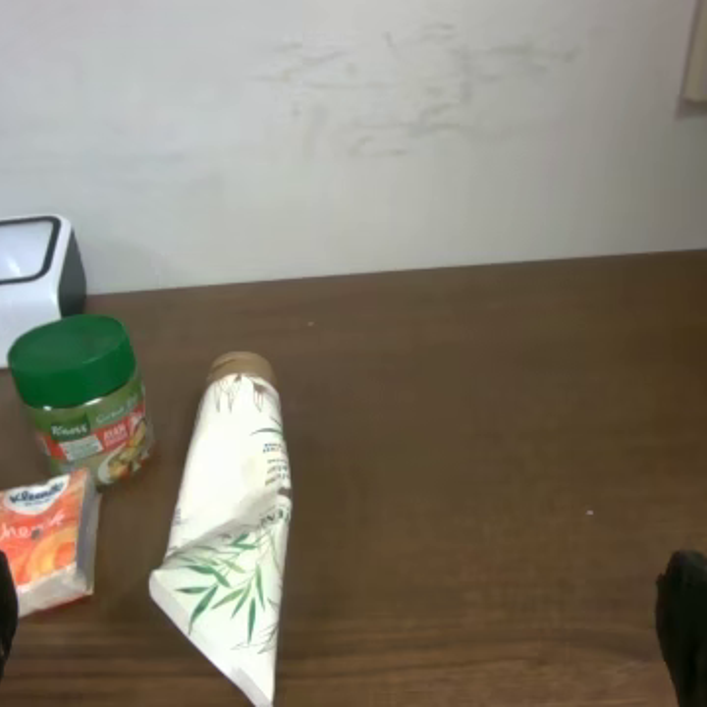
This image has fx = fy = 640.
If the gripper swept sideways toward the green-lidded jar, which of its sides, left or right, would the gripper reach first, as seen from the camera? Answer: Right
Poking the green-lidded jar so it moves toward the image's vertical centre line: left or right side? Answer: Left
